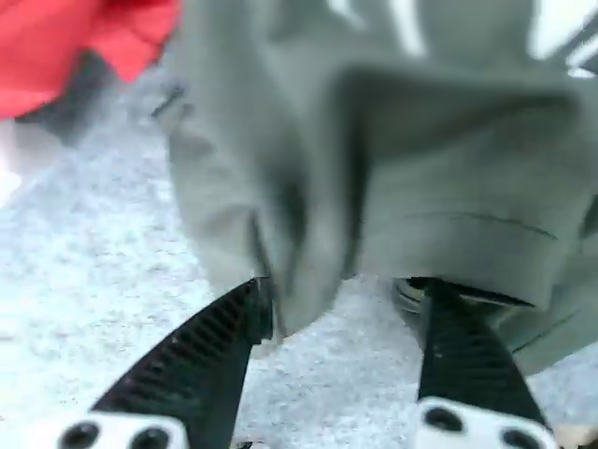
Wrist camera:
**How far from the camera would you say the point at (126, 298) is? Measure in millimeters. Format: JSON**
{"estimate_mm": 219}

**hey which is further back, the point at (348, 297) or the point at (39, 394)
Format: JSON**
{"estimate": "point at (39, 394)"}

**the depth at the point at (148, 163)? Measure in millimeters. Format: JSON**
{"estimate_mm": 181}

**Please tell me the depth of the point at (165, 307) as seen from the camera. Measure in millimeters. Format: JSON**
{"estimate_mm": 221}

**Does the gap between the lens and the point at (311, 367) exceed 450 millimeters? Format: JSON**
{"estimate": false}

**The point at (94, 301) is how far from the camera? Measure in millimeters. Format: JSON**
{"estimate_mm": 220}

